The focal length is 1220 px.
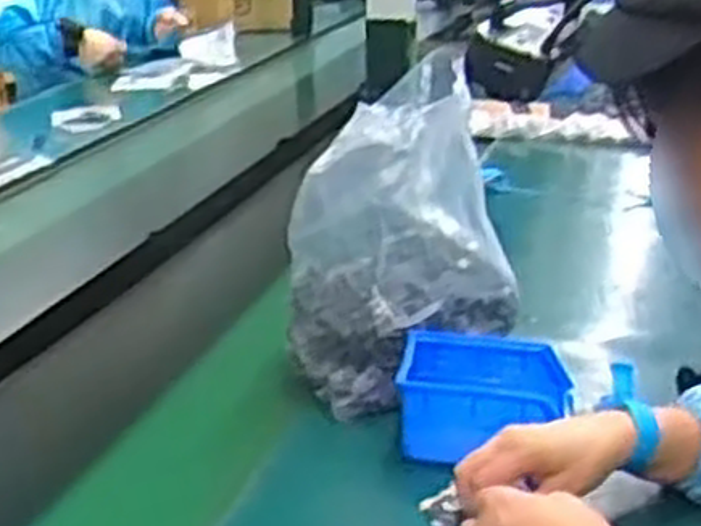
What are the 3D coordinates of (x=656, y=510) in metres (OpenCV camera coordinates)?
(0.229, 0.186, 0.916)

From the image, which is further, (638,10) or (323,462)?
(323,462)

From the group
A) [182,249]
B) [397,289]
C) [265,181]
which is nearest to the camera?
[397,289]

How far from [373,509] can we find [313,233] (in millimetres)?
278

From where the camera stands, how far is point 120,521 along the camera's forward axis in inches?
35.62

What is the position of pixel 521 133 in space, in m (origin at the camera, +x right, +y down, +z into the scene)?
(0.300, -0.227, 2.187)

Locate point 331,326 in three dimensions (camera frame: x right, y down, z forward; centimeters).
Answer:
(-1.7, 5.6, 107.1)

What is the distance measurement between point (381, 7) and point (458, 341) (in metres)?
0.34

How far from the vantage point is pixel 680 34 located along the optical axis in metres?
0.62

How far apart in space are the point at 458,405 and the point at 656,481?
157mm

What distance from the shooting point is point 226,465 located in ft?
3.14

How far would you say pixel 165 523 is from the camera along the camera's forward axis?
2.903ft

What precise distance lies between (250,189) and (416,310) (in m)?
0.77

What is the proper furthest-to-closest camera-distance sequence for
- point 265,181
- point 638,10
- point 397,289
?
point 265,181, point 397,289, point 638,10

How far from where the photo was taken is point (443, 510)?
89.3cm

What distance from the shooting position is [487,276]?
3.537ft

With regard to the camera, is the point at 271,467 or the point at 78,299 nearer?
the point at 271,467

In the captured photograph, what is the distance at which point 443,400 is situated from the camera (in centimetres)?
94.7

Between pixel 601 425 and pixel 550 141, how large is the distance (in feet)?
4.68

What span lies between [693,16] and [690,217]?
176 millimetres

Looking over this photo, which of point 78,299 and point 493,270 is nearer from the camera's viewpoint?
point 493,270

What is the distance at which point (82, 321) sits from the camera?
4.466 feet

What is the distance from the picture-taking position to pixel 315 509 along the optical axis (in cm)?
89.6
